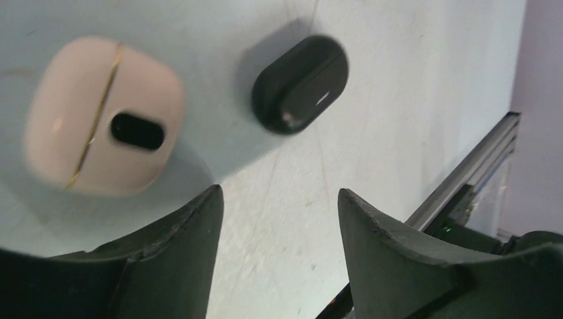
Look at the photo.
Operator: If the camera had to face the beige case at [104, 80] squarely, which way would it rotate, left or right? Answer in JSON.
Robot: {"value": "left"}
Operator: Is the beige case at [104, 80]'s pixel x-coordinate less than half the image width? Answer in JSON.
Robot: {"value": "yes"}
